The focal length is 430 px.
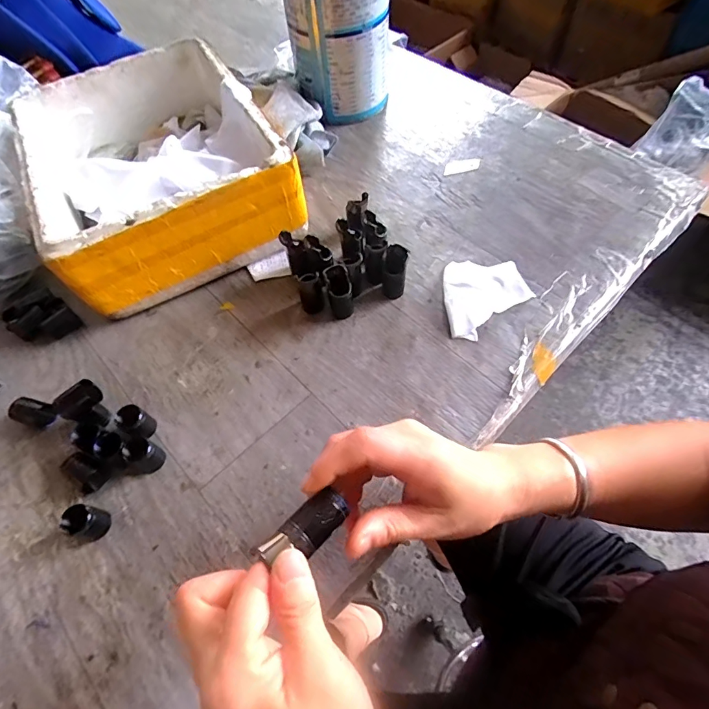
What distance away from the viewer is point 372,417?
37.0cm

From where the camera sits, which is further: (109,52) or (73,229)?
(109,52)

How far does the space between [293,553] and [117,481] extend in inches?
8.51

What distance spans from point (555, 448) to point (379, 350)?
169 mm

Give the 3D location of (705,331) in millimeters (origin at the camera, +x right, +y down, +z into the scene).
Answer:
(1047, -69, 1275)

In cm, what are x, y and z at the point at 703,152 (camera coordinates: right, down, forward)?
(89.9, -52.0, 110.0)

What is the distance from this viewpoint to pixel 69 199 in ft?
1.450

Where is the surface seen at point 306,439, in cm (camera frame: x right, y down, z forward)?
(-4.0, 7.2, 36.2)

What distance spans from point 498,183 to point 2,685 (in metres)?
0.626

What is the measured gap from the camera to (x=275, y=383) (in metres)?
0.389

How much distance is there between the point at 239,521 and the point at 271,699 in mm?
165

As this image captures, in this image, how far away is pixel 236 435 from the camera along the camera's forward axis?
0.366 meters

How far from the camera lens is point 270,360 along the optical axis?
0.401 meters

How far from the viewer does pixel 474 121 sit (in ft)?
1.849

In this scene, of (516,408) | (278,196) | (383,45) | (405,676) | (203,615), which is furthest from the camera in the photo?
(405,676)

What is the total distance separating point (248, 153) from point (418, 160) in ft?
0.700

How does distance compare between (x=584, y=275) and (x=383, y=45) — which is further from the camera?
(x=383, y=45)

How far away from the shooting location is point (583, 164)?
0.512 metres

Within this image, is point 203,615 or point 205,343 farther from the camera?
point 205,343

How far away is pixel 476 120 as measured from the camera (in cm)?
56.5

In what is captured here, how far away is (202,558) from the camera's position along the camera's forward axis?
0.321 metres

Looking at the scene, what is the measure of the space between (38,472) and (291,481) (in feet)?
0.711

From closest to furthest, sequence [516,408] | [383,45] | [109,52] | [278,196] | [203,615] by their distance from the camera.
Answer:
[203,615] → [516,408] → [278,196] → [383,45] → [109,52]
